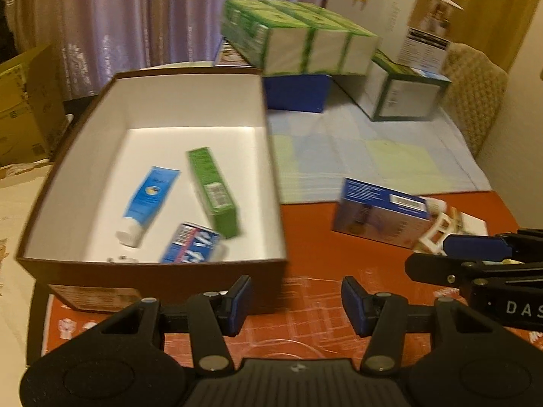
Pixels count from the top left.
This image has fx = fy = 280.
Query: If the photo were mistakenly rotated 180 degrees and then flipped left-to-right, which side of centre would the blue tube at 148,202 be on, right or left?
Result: left
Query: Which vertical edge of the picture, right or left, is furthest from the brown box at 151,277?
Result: right
